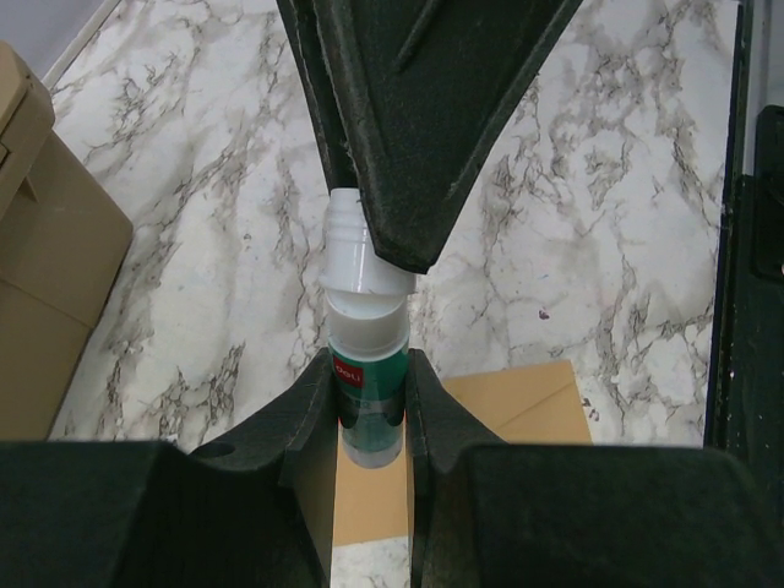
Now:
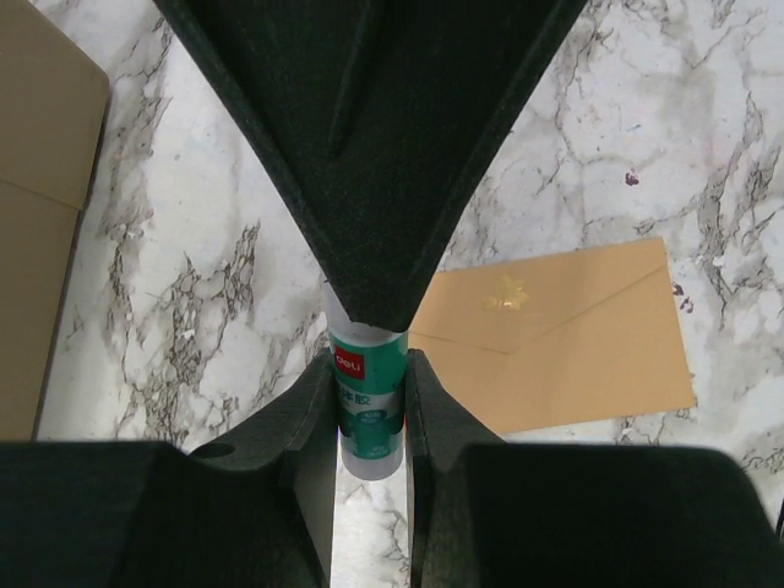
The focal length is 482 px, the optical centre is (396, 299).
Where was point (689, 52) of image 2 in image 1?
[578, 225]
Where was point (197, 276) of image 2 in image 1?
[186, 386]
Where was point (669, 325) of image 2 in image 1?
[581, 431]
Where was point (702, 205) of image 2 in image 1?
[598, 335]
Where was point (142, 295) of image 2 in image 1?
[134, 403]
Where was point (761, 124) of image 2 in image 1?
[634, 277]
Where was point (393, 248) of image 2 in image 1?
moved
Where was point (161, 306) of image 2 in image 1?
[149, 413]
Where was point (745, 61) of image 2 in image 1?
[617, 233]
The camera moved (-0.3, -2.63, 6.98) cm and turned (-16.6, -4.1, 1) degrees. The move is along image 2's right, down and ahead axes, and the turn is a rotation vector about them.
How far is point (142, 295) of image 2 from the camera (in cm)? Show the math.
In image 1: (134, 403)
Lens distortion: small
With the camera's turn undone = (134, 403) rotated by (16.6, 4.1, -1) degrees = (182, 265)
Disparity in x = 182 - 142 = 40 px
Pixels from centre = 182 - 396 = -214 px
Depth = (focal length * move right - pixels from centre * move ahead) / disparity = (482 * (-0.3) - (-214) * 6.98) / 40 = (-144.6 - (-1493.72)) / 40 = 1349.12 / 40 = 33.7 cm
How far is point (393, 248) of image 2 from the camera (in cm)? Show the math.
In image 1: it moved, so can't triangulate
Depth by eye ≈ 8.6 cm
